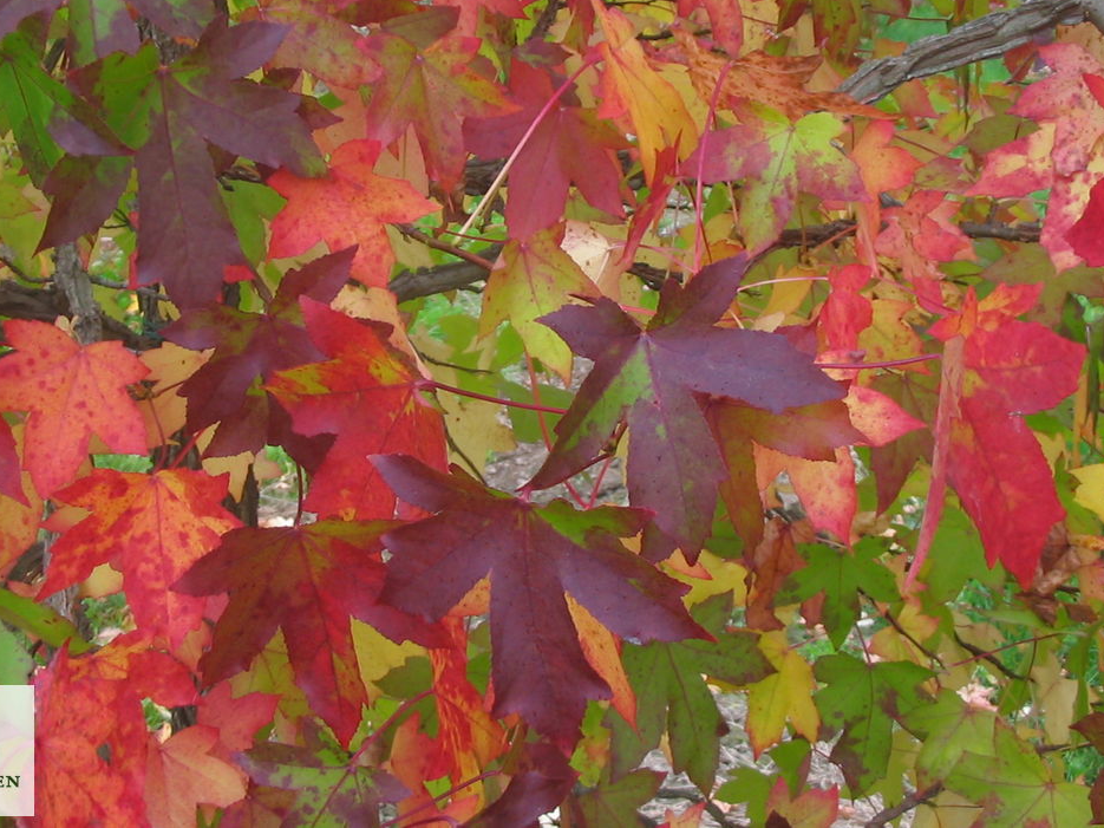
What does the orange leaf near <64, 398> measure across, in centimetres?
8.3 cm.
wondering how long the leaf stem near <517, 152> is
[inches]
4.1 in.
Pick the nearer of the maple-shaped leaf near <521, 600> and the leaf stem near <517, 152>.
The maple-shaped leaf.
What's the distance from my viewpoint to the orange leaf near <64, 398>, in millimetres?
754 mm.
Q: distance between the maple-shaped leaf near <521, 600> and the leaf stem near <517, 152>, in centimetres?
24.6 cm.
